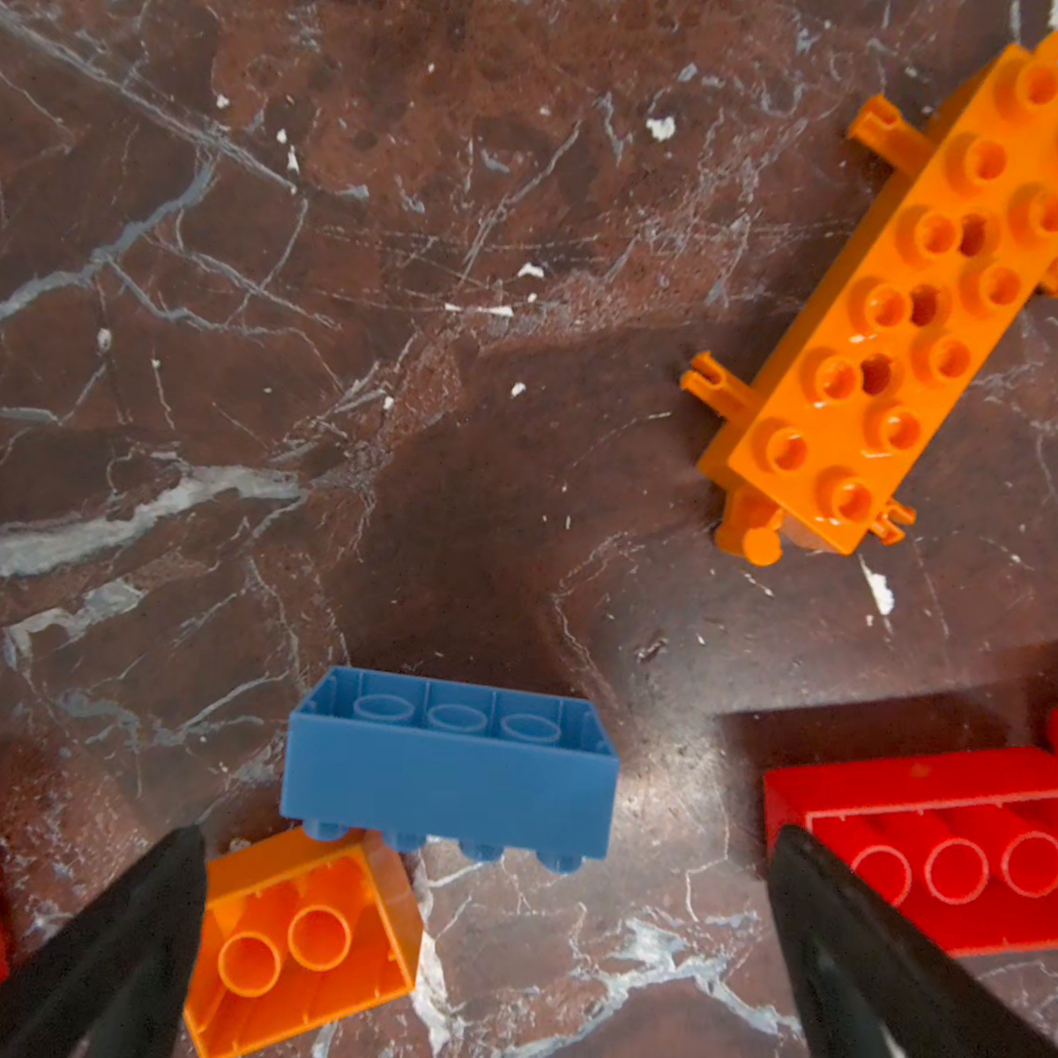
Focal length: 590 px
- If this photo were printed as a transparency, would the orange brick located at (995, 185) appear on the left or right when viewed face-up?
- Right
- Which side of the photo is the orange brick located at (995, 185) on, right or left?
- Right
